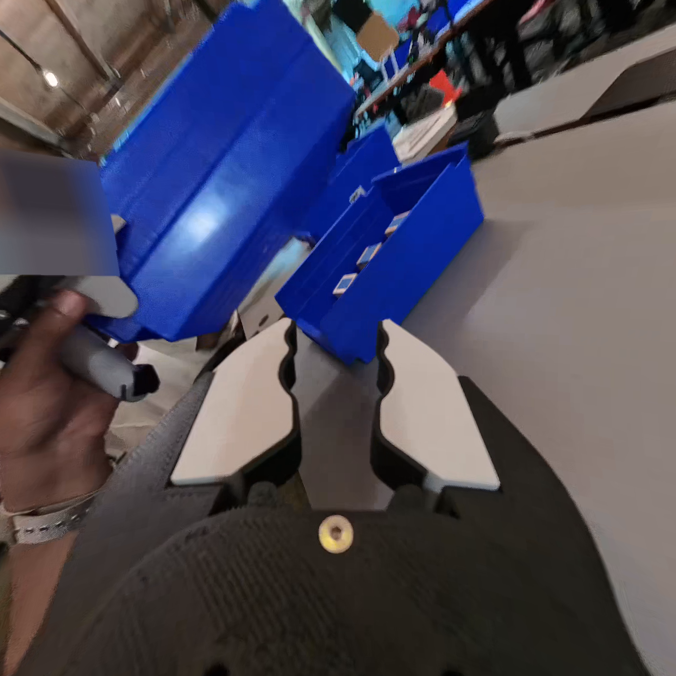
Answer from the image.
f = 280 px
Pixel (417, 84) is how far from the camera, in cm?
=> 201.1 cm
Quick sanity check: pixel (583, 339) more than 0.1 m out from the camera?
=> Yes
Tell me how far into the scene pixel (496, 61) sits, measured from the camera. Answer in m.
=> 2.034 m
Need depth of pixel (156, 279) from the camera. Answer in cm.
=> 22.1 cm
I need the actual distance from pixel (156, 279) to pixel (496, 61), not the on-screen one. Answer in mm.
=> 2944 mm
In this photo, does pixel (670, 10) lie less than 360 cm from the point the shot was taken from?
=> Yes
